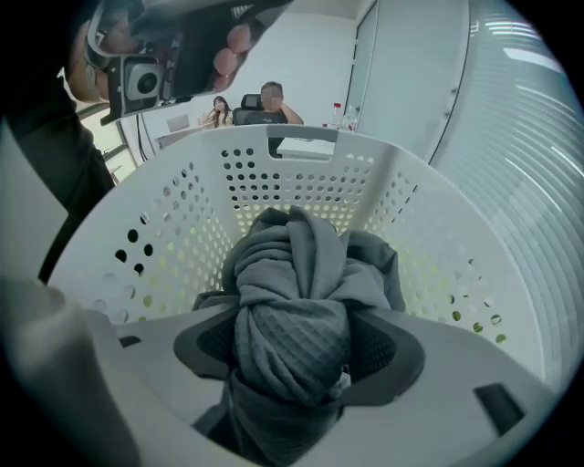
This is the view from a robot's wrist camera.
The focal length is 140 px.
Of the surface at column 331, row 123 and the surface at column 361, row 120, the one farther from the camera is the surface at column 361, row 120.
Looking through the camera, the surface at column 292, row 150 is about 563mm away.
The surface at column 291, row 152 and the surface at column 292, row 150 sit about 9mm from each other.
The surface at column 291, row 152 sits 567mm from the camera.
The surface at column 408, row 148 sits 466mm from the camera.
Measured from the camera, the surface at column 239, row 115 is 1020mm away.
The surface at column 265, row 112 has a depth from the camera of 981mm.
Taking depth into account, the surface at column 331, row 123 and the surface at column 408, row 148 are 379mm apart.
